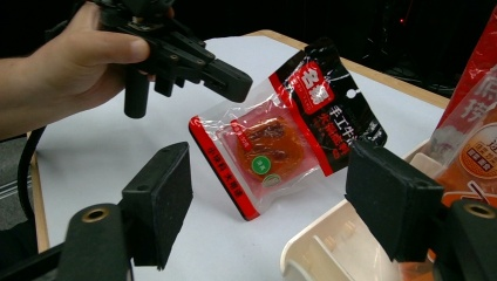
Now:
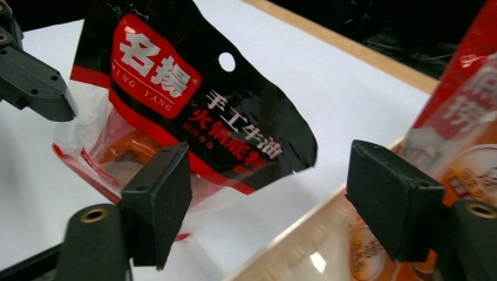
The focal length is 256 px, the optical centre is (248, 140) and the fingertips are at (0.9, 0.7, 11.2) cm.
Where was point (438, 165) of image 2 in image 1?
[459, 146]
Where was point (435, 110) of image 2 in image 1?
[452, 111]
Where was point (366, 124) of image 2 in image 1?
[394, 135]
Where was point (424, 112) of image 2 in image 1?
[444, 115]
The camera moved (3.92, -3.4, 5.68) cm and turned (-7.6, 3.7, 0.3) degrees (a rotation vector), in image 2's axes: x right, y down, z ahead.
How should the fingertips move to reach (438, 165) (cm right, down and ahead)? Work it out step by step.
Match in image 1: (459, 146)
Lens distortion: small
With the camera's turn undone = (459, 146) rotated by (7.6, -3.7, -0.3) degrees = (434, 111)
Parallax in y = 111 − 165 = -54 px
Pixels from centre = 111 − 140 = -29 px
Depth = (focal length × move down − pixels from centre × move ahead) ÷ parallax = (256 × (-3.4) − (-29) × 5.68) ÷ (-54) = (-870.4 − (-164.72)) ÷ (-54) = -705.68 ÷ (-54) = 13.1 cm
Right of the camera ≈ 9.9 cm
Down from the camera ≈ 1.3 cm
From the fingertips = (right, down, depth) − fingertips = (9.9, 1.3, 13.1) − (0.9, 0.7, 11.2) = (9.0, 0.6, 1.9) cm
Between the fingers? no
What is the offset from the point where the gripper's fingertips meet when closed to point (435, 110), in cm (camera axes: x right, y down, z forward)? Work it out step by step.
Match in image 1: (452, 111)
Lens distortion: small
With the camera's turn undone = (452, 111) rotated by (7.6, -3.7, -0.3) degrees = (430, 77)
Parallax in y = 77 − 110 = -33 px
Pixels from centre = 77 − 140 = -63 px
Depth = (focal length × move down − pixels from centre × move ahead) ÷ parallax = (256 × (-3.4) − (-63) × 5.68) ÷ (-33) = (-870.4 − (-357.84)) ÷ (-33) = -512.56 ÷ (-33) = 15.5 cm
Right of the camera ≈ 11.5 cm
Down from the camera ≈ -1.8 cm
From the fingertips = (right, down, depth) − fingertips = (11.5, -1.8, 15.5) − (0.9, 0.7, 11.2) = (10.6, -2.5, 4.3) cm
Between the fingers? no
